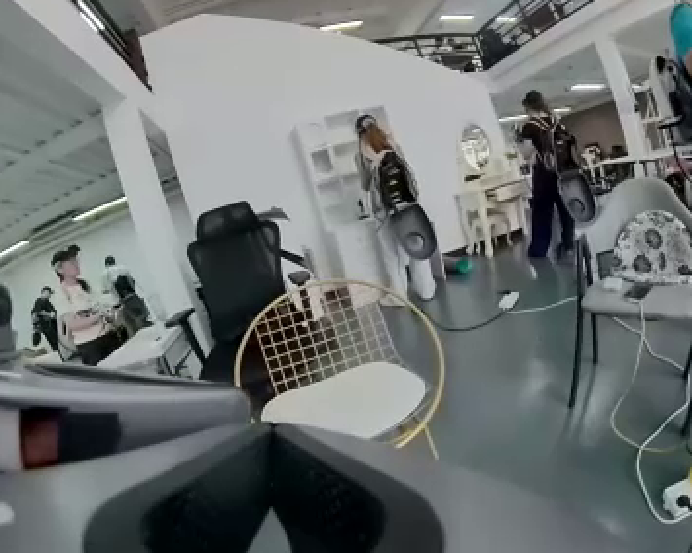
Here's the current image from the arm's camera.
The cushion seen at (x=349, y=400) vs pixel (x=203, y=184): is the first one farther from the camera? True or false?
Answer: false
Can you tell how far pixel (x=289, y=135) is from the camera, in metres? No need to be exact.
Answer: about 2.84 metres
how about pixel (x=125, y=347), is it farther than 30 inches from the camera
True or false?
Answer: true
